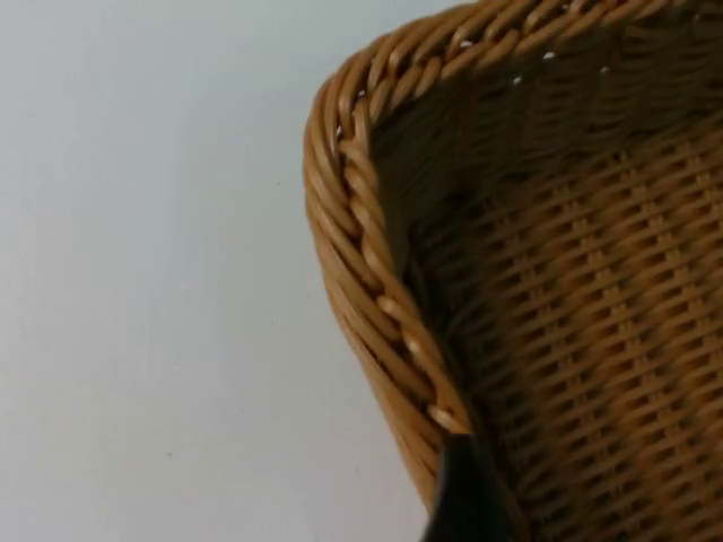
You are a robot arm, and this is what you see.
Prompt: I want to know how far the spot at pixel (433, 41) is from the spot at pixel (104, 461). [millimeters]
Response: I get 133 mm.

Prompt: Does the spot at pixel (236, 131) appear closer to the camera than the spot at pixel (433, 41) in this picture? Reply YES or NO.
Response: NO

Prompt: Quick one: depth of the spot at pixel (299, 448), in millimeters?
Response: The depth is 193 mm.

Prompt: How far is the spot at pixel (566, 514) from where the picture was taken, in millimeters?
Response: Close to 194 mm.

Prompt: What distance separates the spot at pixel (104, 461) from the camera, in millimeters?
Response: The spot at pixel (104, 461) sits about 182 mm away.

